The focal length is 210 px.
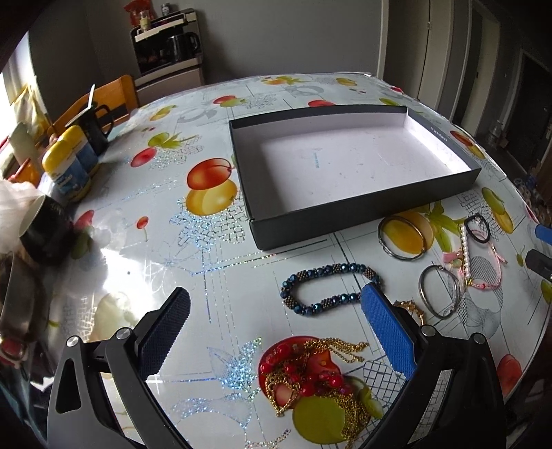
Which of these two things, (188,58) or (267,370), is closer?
(267,370)

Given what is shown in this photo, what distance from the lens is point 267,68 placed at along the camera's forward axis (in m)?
1.110

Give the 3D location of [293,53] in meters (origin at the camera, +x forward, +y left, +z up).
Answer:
(1.048, -0.113, 1.157)

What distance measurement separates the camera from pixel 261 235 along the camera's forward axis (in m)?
0.153

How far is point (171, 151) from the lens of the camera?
0.946 feet

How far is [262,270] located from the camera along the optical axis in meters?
0.164

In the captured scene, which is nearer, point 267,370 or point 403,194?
point 267,370

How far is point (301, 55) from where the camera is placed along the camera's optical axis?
1.067 metres

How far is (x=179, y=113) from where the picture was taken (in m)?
0.386

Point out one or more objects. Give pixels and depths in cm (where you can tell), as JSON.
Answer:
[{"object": "dark blue beaded bracelet", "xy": [331, 288]}, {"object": "fruit-printed table", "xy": [155, 207], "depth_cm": 21.6}]

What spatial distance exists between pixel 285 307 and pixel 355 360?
0.210 feet

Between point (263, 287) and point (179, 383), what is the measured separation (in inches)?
3.92

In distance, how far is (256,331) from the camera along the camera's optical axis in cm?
13.6

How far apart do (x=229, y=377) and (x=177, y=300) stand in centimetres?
7.1

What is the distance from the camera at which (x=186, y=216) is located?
0.204 metres

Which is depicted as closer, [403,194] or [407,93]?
[403,194]

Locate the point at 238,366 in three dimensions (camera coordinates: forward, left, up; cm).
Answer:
(12.1, 2.6, -9.3)

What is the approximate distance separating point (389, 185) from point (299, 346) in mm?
185
